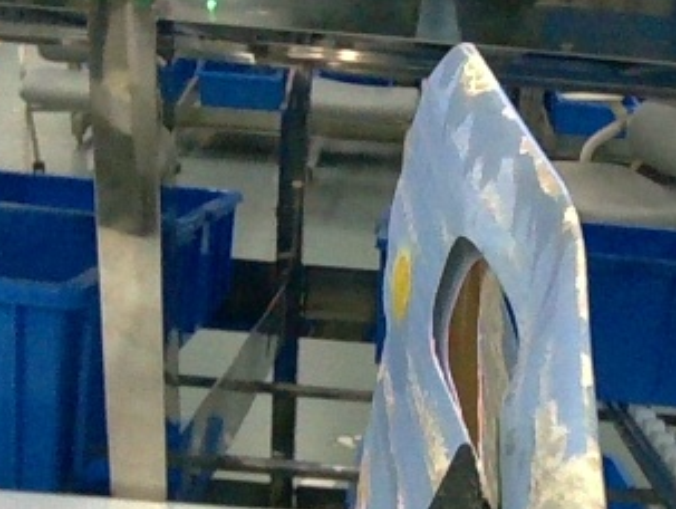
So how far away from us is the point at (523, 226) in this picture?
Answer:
Somewhere near 9.7cm.
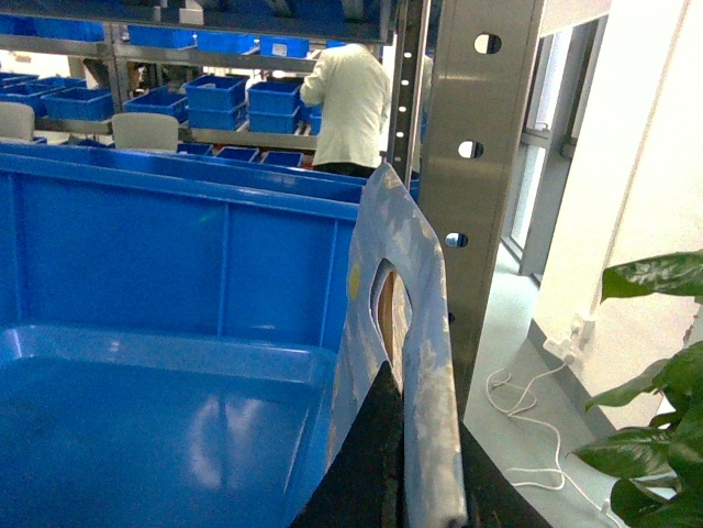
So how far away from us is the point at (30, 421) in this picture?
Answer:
Somewhere near 33.1cm.
